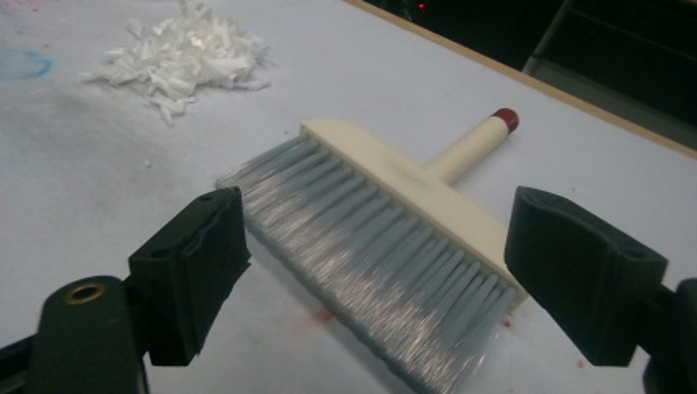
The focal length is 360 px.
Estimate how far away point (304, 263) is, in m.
0.17
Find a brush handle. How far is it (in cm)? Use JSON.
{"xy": [485, 137], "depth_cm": 27.6}
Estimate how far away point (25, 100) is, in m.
0.22
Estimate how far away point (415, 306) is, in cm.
16.0
